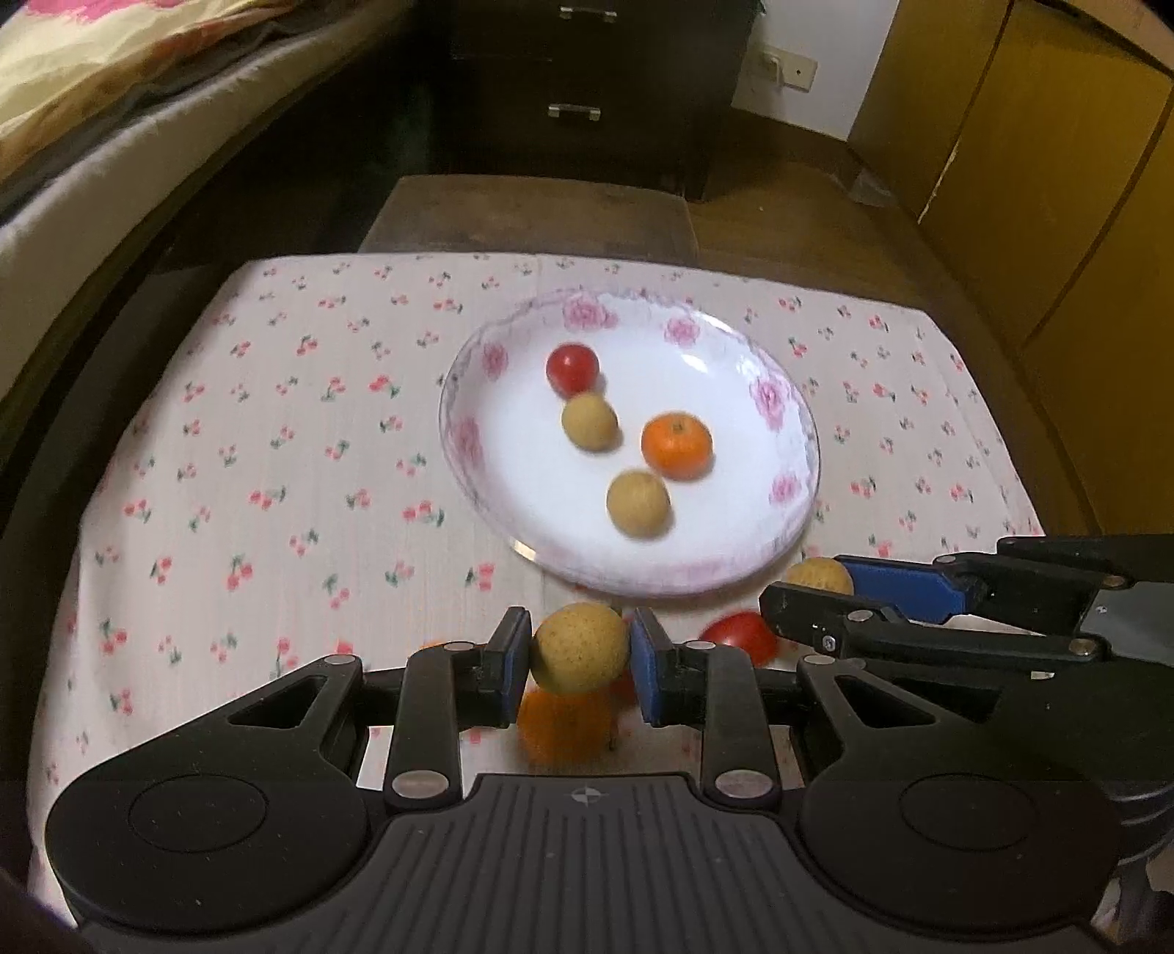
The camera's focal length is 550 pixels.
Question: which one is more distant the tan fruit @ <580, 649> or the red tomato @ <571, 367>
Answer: The red tomato is further.

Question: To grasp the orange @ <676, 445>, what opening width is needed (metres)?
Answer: Close to 0.036 metres.

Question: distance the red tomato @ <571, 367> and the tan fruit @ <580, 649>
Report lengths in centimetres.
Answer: 17.0 centimetres

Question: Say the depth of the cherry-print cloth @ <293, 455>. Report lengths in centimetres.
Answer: The cherry-print cloth @ <293, 455> sits about 25.6 centimetres away.

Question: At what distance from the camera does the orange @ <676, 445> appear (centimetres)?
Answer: Looks like 25.8 centimetres.

